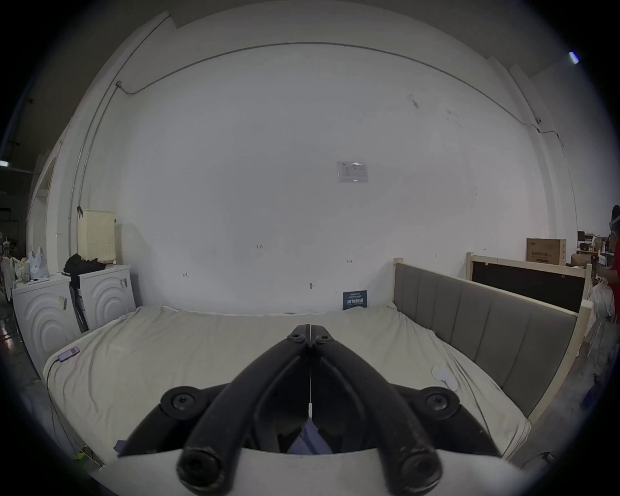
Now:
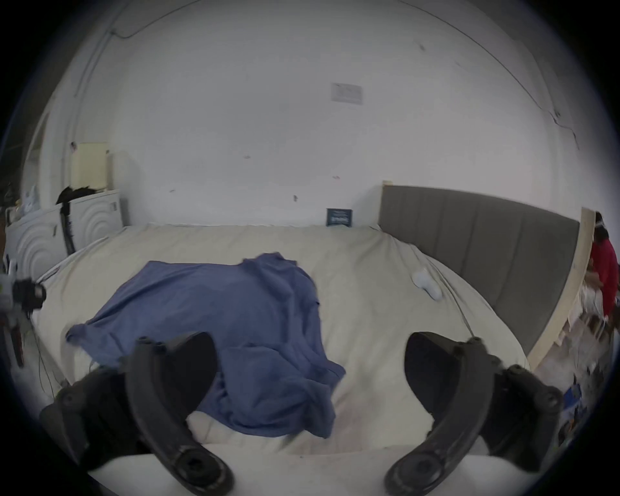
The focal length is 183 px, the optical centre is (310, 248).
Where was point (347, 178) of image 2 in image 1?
[359, 260]
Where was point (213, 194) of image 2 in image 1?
[227, 282]
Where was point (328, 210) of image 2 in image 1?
[344, 294]
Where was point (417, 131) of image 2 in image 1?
[421, 198]
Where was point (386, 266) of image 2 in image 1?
[409, 364]
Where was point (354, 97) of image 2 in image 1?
[358, 174]
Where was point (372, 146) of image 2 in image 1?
[380, 224]
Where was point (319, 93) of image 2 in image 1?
[325, 174]
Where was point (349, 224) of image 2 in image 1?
[364, 304]
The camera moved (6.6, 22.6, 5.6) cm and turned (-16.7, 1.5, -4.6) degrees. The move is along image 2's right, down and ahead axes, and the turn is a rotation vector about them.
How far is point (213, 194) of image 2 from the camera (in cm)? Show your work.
In image 1: (227, 282)
Lens distortion: too large to triangulate
Estimated depth ~ 118.1 cm
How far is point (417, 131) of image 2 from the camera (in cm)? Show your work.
In image 1: (421, 198)
Lens distortion: too large to triangulate
Estimated depth ~ 106.8 cm
